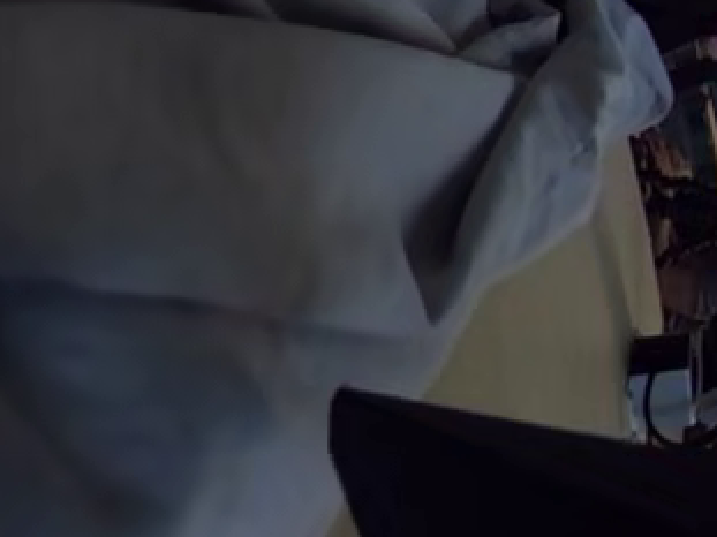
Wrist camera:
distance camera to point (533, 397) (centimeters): 39.1
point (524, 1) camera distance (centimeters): 39.2
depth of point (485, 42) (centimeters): 31.0
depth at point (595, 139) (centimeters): 30.1
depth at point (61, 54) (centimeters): 10.1
